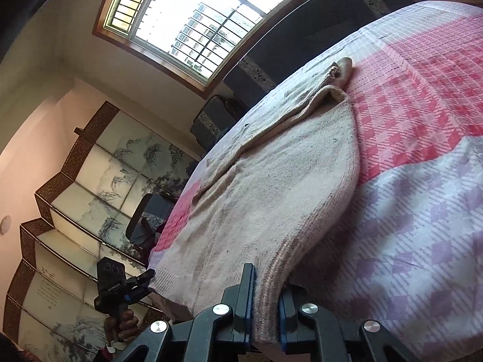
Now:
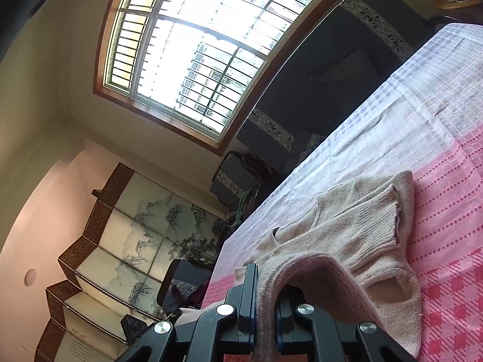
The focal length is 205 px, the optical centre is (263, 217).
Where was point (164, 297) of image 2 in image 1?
[133, 230]
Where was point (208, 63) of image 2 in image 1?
[209, 14]
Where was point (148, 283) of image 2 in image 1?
[119, 219]
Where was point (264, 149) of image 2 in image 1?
[248, 94]
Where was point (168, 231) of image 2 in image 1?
[144, 168]
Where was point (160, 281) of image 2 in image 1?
[131, 217]
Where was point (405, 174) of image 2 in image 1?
[343, 58]
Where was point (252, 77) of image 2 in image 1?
[248, 31]
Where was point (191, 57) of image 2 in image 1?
[195, 7]
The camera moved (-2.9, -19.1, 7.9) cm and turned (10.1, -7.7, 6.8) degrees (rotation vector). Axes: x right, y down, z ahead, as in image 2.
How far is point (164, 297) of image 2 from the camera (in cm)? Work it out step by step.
Match in image 1: (133, 230)
Lens distortion: too large to triangulate
Depth ≈ 158.6 cm
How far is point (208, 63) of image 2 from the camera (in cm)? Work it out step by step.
Match in image 1: (209, 14)
Lens distortion: too large to triangulate
Depth ≈ 137.3 cm
